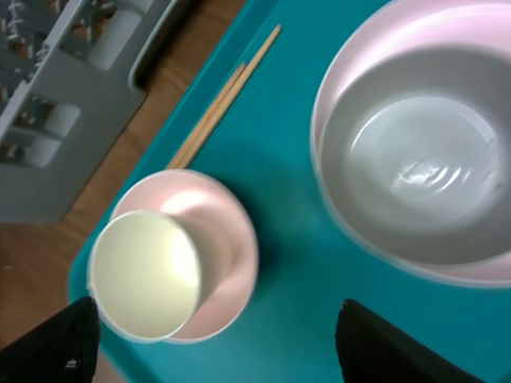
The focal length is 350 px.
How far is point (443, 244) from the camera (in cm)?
20.5
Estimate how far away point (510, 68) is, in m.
0.181
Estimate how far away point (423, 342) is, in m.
0.228
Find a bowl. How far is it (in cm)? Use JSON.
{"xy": [438, 153], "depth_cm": 22.1}
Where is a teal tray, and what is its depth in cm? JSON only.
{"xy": [480, 326], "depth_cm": 21.7}
